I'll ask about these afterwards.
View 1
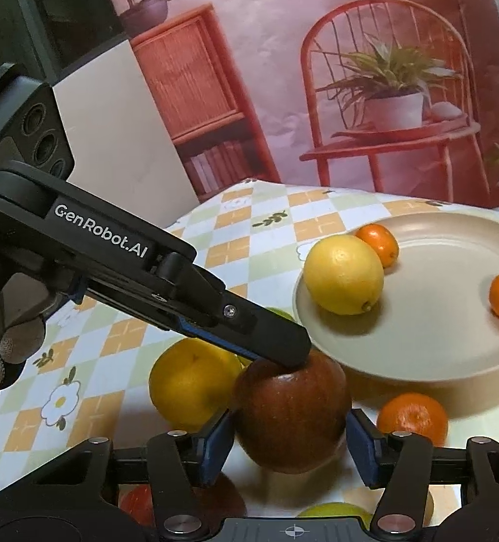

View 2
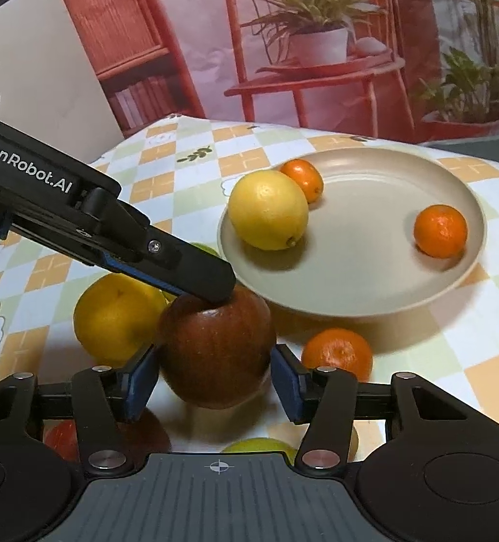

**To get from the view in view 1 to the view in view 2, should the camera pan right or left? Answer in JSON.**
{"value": "right"}

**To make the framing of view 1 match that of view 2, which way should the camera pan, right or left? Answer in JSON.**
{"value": "right"}

